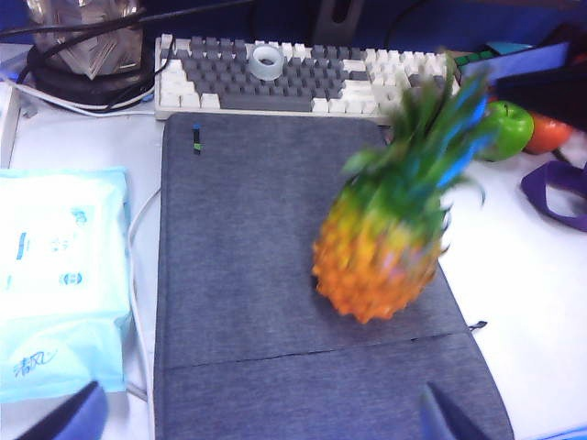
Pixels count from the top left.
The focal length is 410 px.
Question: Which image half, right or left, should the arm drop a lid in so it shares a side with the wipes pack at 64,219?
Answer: left

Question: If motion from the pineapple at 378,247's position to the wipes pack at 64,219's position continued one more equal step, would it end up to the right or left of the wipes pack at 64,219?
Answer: left

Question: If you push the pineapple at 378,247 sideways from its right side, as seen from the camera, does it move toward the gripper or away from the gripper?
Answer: toward the gripper

